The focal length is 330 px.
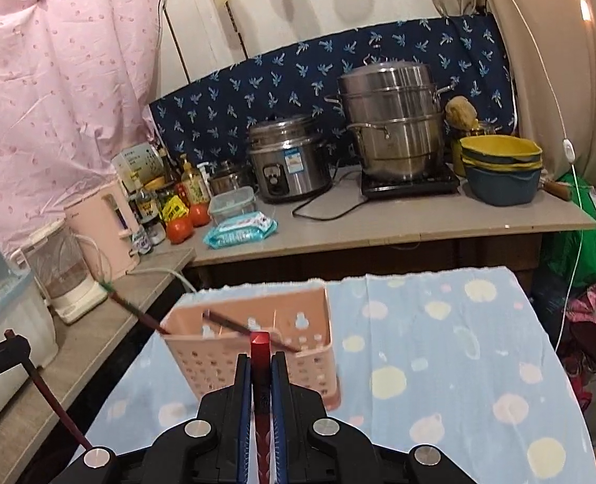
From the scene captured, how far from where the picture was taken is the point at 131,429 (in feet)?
1.20

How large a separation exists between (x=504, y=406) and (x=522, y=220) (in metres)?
0.50

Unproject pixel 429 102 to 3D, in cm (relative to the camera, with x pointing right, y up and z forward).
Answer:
(35.1, 37.5, 76.3)

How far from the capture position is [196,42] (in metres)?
1.19

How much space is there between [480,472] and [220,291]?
1.909 ft

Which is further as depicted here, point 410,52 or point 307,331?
point 410,52

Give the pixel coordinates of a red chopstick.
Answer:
(261, 436)

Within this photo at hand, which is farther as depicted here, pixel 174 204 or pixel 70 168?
pixel 174 204

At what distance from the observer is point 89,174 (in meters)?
0.94

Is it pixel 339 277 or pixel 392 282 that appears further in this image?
pixel 339 277

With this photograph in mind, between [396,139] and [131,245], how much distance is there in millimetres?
768

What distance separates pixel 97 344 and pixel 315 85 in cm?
106.6

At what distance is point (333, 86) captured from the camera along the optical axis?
3.590 ft

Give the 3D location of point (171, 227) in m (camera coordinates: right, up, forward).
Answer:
(-0.388, 0.051, 0.960)

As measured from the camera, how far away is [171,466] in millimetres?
52

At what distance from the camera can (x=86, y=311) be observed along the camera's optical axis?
637 millimetres

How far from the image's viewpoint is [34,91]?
2.268ft

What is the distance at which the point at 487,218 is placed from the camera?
0.67m
